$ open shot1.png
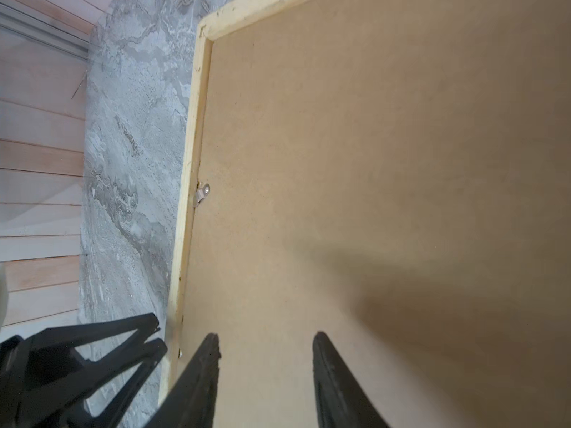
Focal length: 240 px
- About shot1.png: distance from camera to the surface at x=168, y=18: 242 mm
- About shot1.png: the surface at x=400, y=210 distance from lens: 100 mm
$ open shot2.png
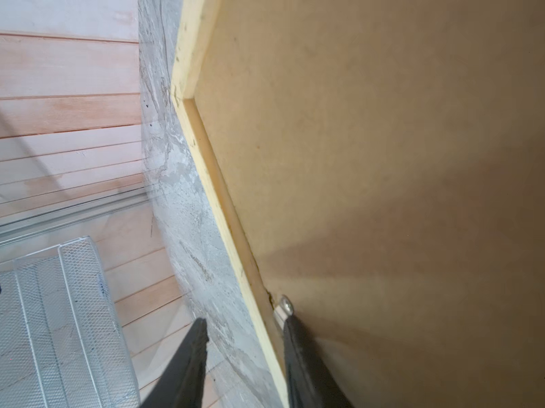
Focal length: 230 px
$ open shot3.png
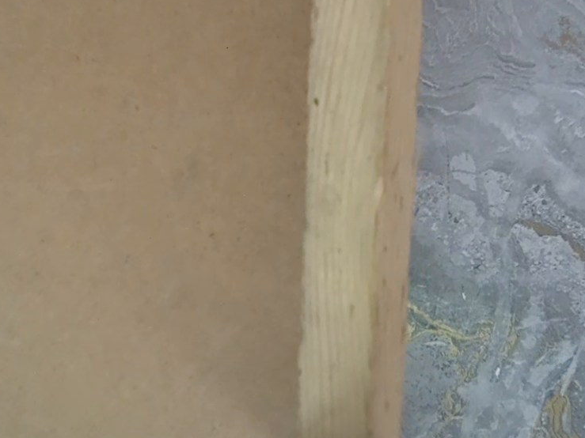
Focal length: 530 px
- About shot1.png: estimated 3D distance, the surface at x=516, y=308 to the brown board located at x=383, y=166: 59 mm
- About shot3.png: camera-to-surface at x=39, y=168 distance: 126 mm
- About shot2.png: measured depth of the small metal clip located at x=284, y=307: 101 mm
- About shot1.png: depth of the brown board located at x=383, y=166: 104 mm
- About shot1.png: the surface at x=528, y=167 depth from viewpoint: 79 mm
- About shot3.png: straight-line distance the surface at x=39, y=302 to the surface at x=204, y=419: 48 mm
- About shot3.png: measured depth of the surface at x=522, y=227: 236 mm
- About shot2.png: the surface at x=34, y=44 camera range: 172 mm
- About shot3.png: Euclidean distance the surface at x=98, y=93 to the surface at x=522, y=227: 192 mm
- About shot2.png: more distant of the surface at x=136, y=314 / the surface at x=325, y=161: the surface at x=136, y=314
